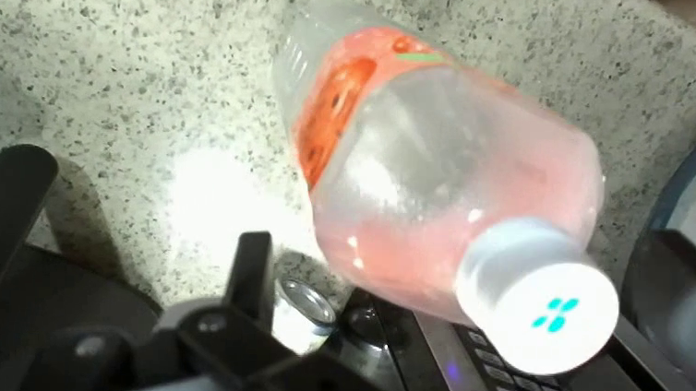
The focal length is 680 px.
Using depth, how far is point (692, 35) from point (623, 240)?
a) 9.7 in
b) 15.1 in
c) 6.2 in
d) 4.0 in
c)
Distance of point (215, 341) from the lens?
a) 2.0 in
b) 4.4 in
b)
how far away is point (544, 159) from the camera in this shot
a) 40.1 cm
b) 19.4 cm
b)
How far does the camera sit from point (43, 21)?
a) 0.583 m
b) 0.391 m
b)
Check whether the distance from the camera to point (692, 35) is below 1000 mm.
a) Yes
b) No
a)
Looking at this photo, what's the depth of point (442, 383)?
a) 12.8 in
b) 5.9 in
a)
